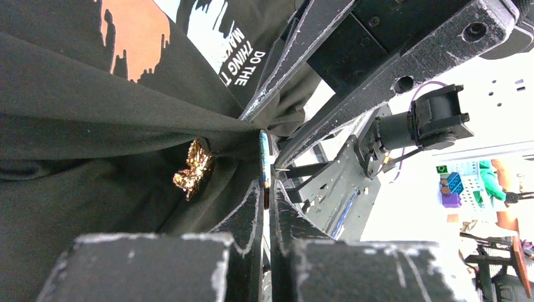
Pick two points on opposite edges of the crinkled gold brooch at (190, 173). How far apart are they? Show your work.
True span ≈ 3.1 cm
Endpoints: (182, 190), (205, 148)
Apparent span = √((205 − 182)² + (190 − 148)²) = 48 px
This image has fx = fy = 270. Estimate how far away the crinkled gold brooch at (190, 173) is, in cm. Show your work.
Depth = focal length × true span / apparent span = 270 × 3.1 / 48 = 17.4 cm
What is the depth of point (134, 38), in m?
0.150
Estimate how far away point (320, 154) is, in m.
0.357
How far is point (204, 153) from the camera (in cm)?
16.8
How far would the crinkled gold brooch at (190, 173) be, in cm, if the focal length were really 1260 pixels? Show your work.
Depth = focal length × true span / apparent span = 1260 × 3.1 / 48 = 81.4 cm
